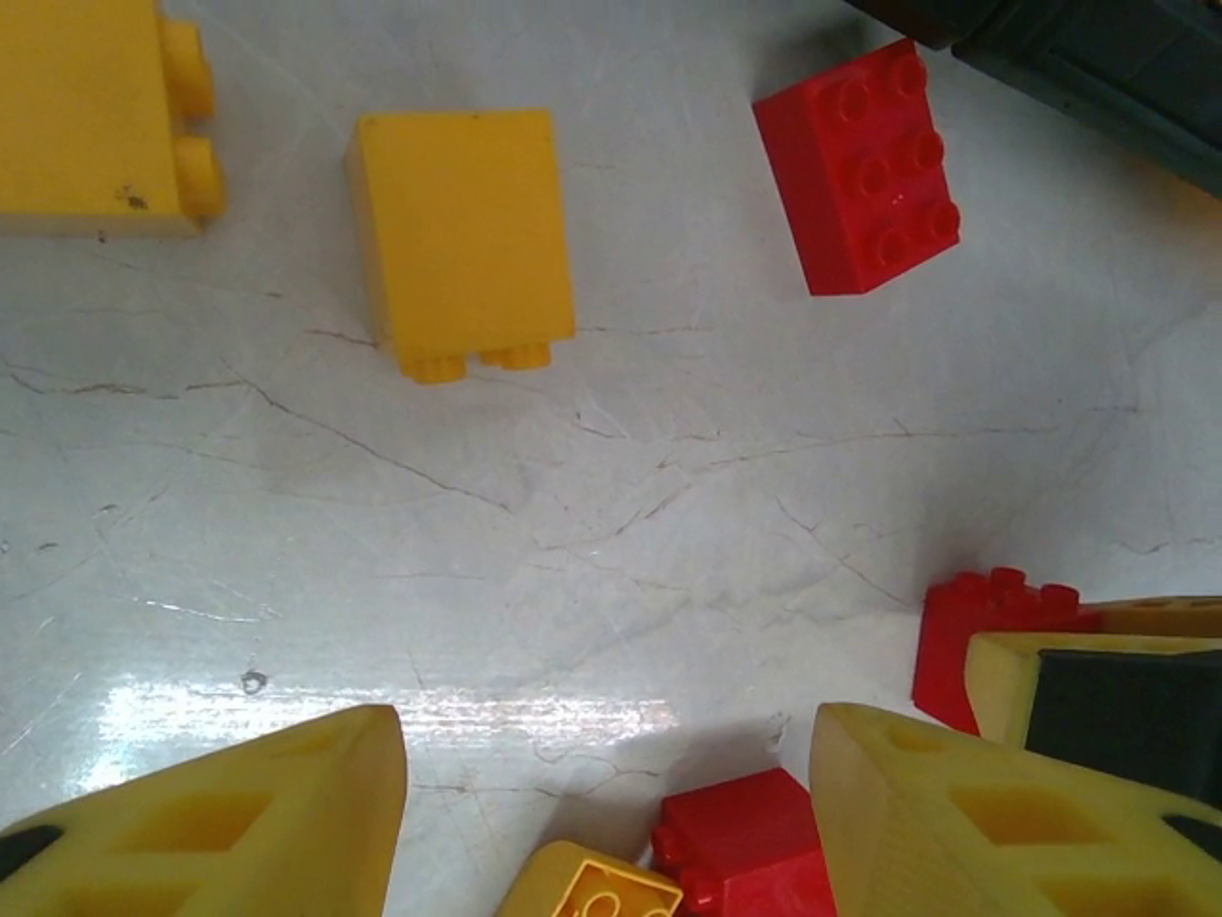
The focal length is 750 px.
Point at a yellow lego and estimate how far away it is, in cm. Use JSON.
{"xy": [455, 190], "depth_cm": 12.0}
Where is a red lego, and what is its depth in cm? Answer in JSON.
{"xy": [854, 148], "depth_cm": 16.2}
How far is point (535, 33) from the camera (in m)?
0.151
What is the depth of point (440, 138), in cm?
11.8
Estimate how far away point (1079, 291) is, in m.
0.223
